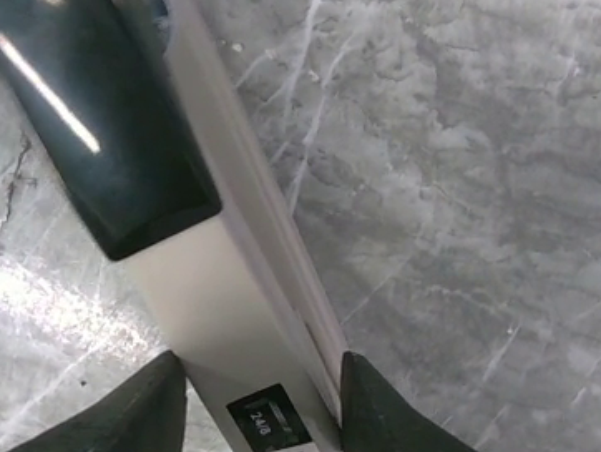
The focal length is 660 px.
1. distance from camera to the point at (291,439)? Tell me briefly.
Seen from the camera, the point at (291,439) lies at a depth of 13.8 centimeters.
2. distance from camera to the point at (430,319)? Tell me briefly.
Seen from the camera, the point at (430,319) lies at a depth of 17.4 centimeters.
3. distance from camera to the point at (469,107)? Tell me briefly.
Seen from the camera, the point at (469,107) lies at a depth of 16.8 centimeters.
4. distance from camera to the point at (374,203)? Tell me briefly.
Seen from the camera, the point at (374,203) lies at a depth of 17.2 centimeters.
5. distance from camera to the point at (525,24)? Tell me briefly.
Seen from the camera, the point at (525,24) lies at a depth of 16.5 centimeters.
